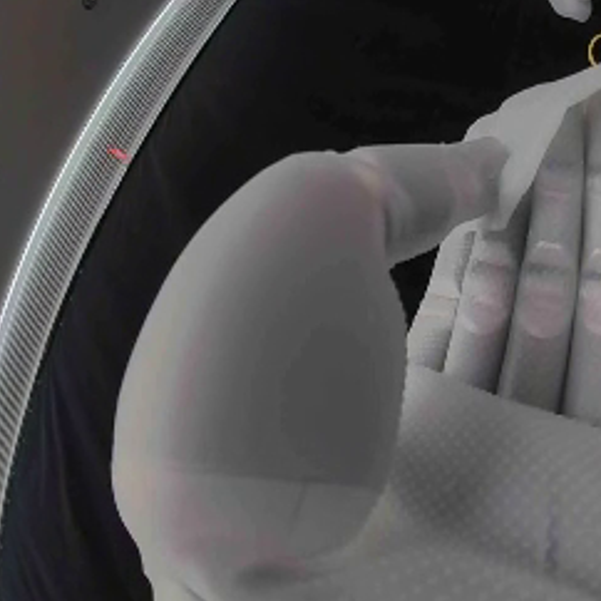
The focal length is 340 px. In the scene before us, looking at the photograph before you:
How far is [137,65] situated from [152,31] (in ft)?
0.422

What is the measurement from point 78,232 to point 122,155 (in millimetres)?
337

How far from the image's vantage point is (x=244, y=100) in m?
1.046

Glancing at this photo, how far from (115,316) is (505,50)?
56.51 inches

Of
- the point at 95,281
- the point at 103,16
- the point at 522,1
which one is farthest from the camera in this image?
the point at 95,281

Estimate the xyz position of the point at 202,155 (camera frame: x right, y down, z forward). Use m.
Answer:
(-0.354, -0.389, 1.110)

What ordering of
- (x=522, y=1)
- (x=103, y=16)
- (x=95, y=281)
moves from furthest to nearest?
(x=95, y=281)
(x=103, y=16)
(x=522, y=1)

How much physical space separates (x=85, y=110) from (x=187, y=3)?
548 mm

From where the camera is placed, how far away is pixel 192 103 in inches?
47.81

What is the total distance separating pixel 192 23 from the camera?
1213mm

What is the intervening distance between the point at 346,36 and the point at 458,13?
34.5 cm

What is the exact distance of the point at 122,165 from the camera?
4.384 ft

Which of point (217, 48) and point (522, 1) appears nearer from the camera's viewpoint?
point (522, 1)

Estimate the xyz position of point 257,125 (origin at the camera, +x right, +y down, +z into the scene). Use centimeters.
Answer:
(-14.7, -42.9, 98.8)

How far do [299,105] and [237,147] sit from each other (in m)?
0.238

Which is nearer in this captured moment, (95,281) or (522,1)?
(522,1)

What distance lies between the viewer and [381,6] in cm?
81.7

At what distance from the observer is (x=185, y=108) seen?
123.5 cm

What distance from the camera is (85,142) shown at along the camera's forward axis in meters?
1.185

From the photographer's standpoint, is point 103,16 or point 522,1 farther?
point 103,16

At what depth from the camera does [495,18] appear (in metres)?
0.613

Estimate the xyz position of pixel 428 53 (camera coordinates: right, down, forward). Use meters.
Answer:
(0.316, -0.502, 0.707)

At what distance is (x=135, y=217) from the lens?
125.8 centimetres
